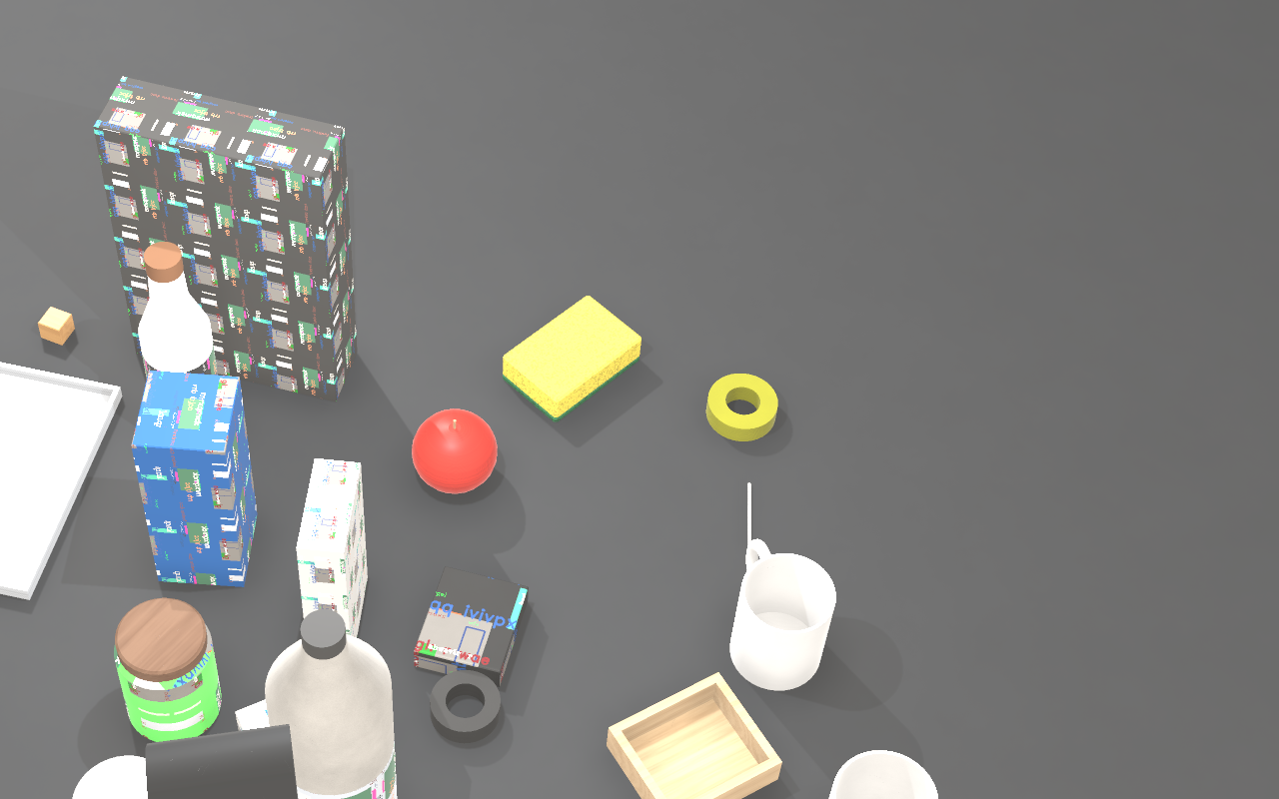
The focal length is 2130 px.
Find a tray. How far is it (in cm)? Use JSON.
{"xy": [694, 746], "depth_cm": 173.9}
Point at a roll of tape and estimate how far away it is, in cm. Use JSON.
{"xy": [469, 725], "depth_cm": 171.8}
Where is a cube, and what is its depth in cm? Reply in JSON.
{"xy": [56, 326], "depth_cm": 193.5}
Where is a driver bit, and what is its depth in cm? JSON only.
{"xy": [748, 512], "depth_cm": 188.5}
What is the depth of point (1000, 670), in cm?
180.7
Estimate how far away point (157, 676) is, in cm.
162.7
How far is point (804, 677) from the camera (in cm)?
177.7
